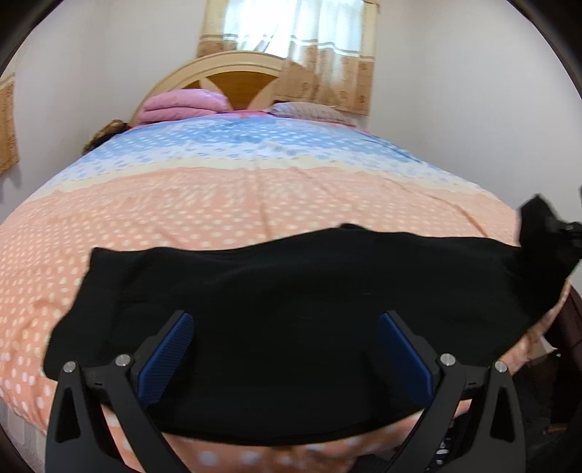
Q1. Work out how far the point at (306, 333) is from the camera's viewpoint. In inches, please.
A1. 4.9

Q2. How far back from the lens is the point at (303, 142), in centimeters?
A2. 63.3

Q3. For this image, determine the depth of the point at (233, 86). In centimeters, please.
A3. 136.8

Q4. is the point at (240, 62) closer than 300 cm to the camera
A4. yep

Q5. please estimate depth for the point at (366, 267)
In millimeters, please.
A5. 167

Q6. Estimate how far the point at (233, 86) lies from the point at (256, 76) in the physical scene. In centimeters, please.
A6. 19.8

